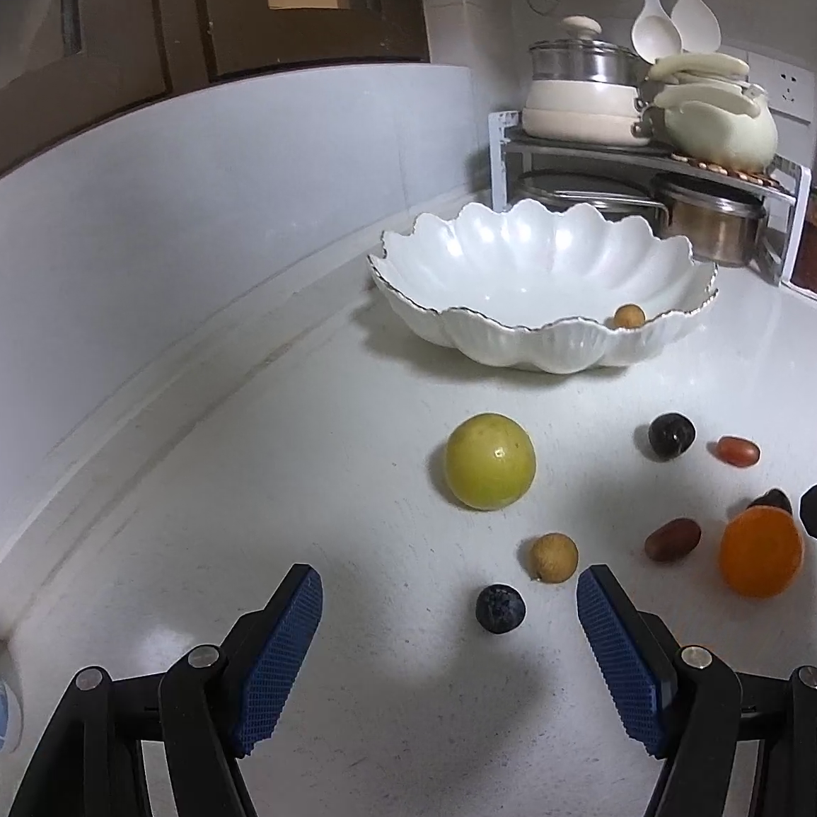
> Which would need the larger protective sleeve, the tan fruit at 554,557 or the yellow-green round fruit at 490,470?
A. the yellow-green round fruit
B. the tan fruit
A
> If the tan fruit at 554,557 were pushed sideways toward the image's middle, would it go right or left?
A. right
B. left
B
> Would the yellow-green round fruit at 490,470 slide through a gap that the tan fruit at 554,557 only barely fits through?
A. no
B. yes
A
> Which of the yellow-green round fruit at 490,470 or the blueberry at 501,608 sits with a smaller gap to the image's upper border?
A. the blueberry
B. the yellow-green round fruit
B
